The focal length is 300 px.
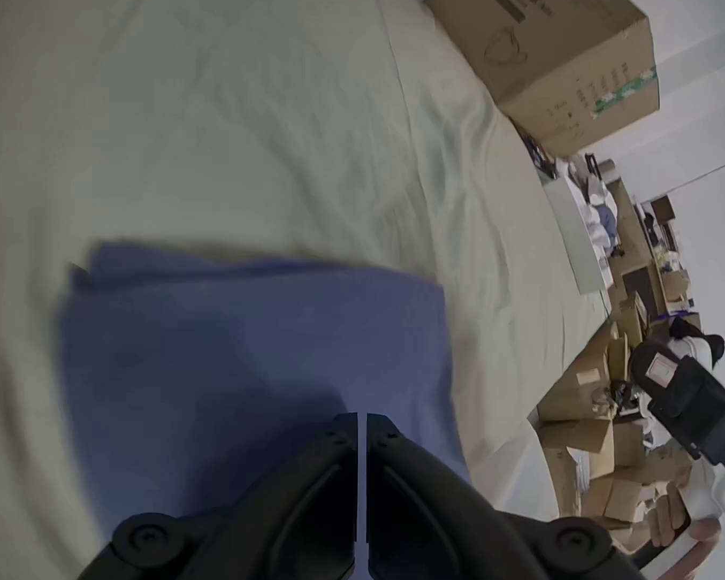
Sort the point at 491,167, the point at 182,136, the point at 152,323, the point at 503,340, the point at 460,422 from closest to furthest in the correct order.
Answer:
the point at 152,323 → the point at 182,136 → the point at 460,422 → the point at 503,340 → the point at 491,167

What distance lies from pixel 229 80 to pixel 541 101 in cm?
78.4

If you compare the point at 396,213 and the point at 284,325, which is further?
the point at 396,213

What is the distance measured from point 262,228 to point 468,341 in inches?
7.68

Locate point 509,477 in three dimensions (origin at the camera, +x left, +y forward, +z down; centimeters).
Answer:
(-15.9, 26.5, 20.4)

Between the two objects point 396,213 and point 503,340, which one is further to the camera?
point 503,340

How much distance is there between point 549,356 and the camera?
0.367 meters

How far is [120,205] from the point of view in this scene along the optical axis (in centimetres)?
12.8

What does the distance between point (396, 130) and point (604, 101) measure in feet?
2.705

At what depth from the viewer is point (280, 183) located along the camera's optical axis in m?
0.192

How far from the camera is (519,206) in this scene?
0.448m

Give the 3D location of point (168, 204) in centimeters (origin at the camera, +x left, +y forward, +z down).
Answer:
(10.9, 14.5, -4.8)

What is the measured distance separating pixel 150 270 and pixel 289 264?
78 millimetres

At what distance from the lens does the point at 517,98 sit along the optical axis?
59.7cm

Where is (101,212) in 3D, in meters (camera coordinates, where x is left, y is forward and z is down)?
(0.140, 0.120, -0.041)

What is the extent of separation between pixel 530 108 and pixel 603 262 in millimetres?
455

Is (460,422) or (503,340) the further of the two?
(503,340)

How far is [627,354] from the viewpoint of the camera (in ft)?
3.449

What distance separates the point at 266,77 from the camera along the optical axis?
211 mm

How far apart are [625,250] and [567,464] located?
1098 mm

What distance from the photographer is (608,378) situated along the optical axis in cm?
99.9

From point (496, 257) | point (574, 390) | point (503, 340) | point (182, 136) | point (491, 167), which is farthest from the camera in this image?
point (574, 390)

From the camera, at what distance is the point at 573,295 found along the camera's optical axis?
522mm
